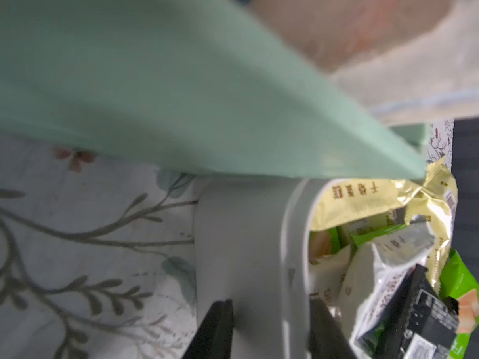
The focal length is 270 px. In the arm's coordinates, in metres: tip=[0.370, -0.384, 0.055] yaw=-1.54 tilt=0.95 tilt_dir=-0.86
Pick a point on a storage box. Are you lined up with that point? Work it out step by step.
Storage box: pixel (292, 254)
Where the gripper would land, going straight down: (210, 289)
Error right in the image ≈ -0.005 m (as if seen from straight overhead; perspective puts the point's pixel right of the landing spot)
Error up in the image ≈ 0.023 m
Image right, in the arm's axes = (cos(yaw), sin(yaw)) = (cos(-1.54), sin(-1.54)) = (0.031, -1.000)
Image up, in the arm's axes = (-sin(yaw), cos(yaw)) = (1.000, 0.031)
Move = error right × image right + error up × image up = -0.005 × (0.031, -1.000) + 0.023 × (1.000, 0.031) = (0.023, 0.006) m
Target = tip + move = (0.370, -0.384) + (0.023, 0.006) = (0.393, -0.378) m
Distance to move = √(0.023² + 0.006²) = 0.024 m
Lined up (within 0.02 m)? 0.024 ≥ 0.02, so no
